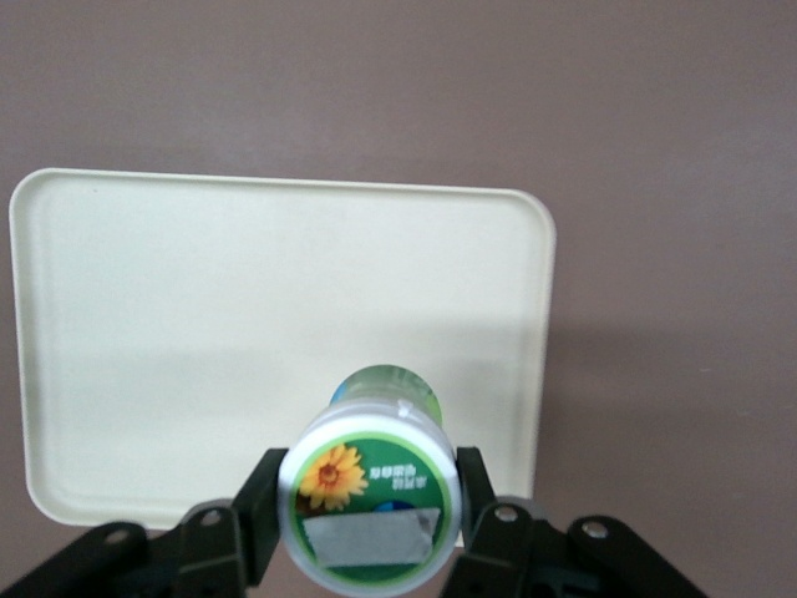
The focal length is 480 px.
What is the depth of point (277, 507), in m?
0.133
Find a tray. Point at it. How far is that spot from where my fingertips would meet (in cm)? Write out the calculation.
Where the fingertips would meet: at (374, 464), depth ~ 15.5 cm
Tray: at (197, 312), depth ~ 35.4 cm
Forward = object depth - fingertip depth = 35.4 - 15.5 = 19.9 cm
Right of the fingertips ~ -14.4 cm
Down from the fingertips ~ -4.4 cm
Straight-line distance = sqrt(forward**2 + right**2 + down**2) = sqrt(19.9**2 + (-14.4)**2 + (-4.4)**2) = 25.0 cm
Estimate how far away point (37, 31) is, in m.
0.334
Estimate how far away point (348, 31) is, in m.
0.330
